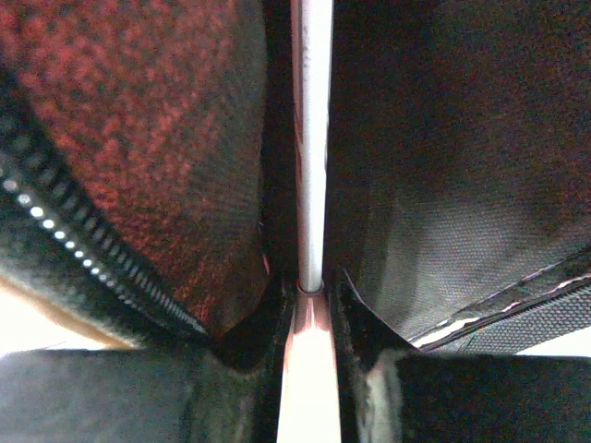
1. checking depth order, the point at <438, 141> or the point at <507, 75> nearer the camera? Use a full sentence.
Comparing how far the point at <438, 141> and the point at <507, 75> are from the camera, the nearer is the point at <507, 75>.
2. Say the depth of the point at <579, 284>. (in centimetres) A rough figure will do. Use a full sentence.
The photo places the point at <579, 284> at a depth of 13 centimeters.
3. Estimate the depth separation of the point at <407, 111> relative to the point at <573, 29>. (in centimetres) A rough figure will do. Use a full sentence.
In this image, the point at <407, 111> is behind the point at <573, 29> by roughly 4 centimeters.
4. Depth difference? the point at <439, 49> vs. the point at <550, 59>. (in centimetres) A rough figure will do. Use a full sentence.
The depth gap between the point at <550, 59> and the farther point at <439, 49> is 2 centimeters.
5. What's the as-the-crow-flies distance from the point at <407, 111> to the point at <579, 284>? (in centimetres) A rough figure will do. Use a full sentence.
The vector from the point at <407, 111> to the point at <579, 284> has a length of 9 centimeters.
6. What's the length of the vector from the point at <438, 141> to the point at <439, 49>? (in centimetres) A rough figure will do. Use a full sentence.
The distance from the point at <438, 141> to the point at <439, 49> is 3 centimeters.
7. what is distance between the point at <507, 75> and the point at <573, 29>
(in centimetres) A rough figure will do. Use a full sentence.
Taking depth into account, the point at <507, 75> and the point at <573, 29> are 2 centimeters apart.
